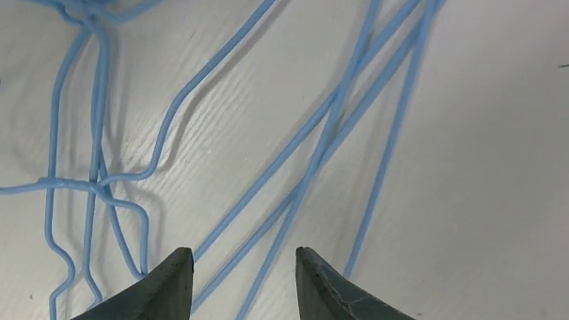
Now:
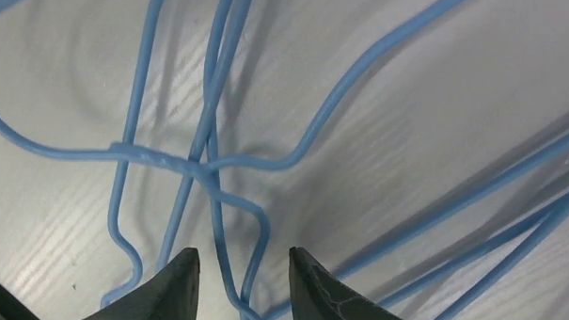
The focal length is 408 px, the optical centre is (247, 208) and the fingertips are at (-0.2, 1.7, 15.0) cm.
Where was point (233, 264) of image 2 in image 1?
[133, 254]
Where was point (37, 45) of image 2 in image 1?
out of view
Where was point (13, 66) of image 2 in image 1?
out of view
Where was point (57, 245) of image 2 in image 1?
[15, 265]
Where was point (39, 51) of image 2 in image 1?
out of view
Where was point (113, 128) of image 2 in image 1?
[42, 172]
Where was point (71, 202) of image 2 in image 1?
[21, 230]
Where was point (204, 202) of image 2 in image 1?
[105, 211]
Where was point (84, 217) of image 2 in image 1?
[31, 240]
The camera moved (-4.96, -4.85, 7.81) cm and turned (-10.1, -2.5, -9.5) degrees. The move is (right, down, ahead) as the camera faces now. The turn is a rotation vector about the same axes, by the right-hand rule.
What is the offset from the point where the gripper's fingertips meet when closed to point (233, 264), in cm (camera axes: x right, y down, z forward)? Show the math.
Match in image 1: (133, 254)
Lens distortion: small
With the camera's turn undone = (133, 254) rotated by (10.1, 2.5, 9.5) degrees = (152, 164)
Shift in y = 164 − 264 = -100 px
Pixels from centre = 164 − 208 = -44 px
Depth = (focal length × move down − pixels from centre × move ahead) / shift = (408 × (-4.85) − (-44) × 7.81) / (-100) = (-1978.8 − (-343.64)) / (-100) = -1635.16 / (-100) = 16.4 cm
Right of the camera = (x − centre x) × depth / focal length = (233 − 247) × 16.4 / 408 = -0.6 cm
Down from the camera = (y − centre y) × depth / focal length = (264 − 208) × 16.4 / 408 = 2.3 cm
Offset = (right, down, depth) − fingertips = (-0.6, 2.3, 16.4) − (-0.2, 1.7, 15.0) = (-0.4, 0.6, 1.4) cm
Would closing now pinch that exact spot? maybe
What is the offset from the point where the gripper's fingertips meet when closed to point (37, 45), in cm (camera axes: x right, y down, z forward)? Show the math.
Match in image 1: out of view, so can't triangulate
Depth ≈ 14.9 cm
Right of the camera = (x − centre x) × depth / focal length = (37 − 247) × 14.9 / 408 = -7.7 cm
Down from the camera = (y − centre y) × depth / focal length = (45 − 208) × 14.9 / 408 = -6.0 cm
Offset = (right, down, depth) − fingertips = (-7.7, -6.0, 14.9) − (-0.2, 1.7, 15.0) = (-7.5, -7.7, -0.1) cm
Would closing now pinch that exact spot? no
